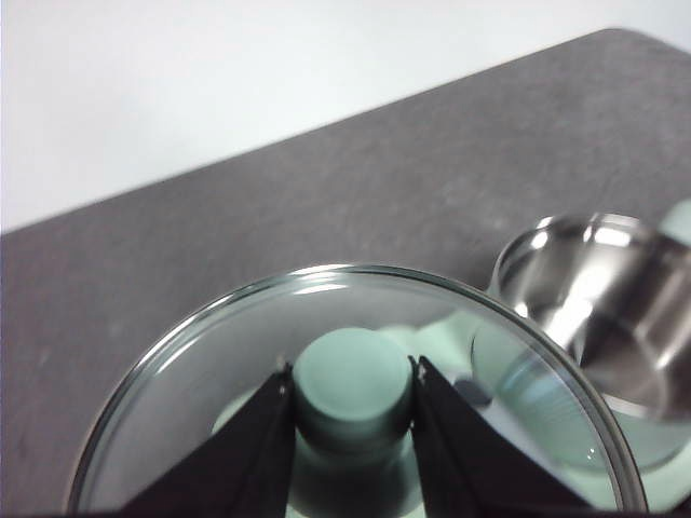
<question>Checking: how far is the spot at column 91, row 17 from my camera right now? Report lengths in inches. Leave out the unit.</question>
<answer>18.0</answer>
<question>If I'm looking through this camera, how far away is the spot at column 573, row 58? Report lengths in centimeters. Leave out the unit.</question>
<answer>80.4</answer>
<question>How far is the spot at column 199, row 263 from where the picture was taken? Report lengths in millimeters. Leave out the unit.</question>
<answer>513</answer>
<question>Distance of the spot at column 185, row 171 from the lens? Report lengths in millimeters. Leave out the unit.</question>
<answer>617</answer>
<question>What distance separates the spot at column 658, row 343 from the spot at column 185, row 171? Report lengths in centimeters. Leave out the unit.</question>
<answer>53.2</answer>
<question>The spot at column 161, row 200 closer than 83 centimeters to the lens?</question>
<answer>yes</answer>
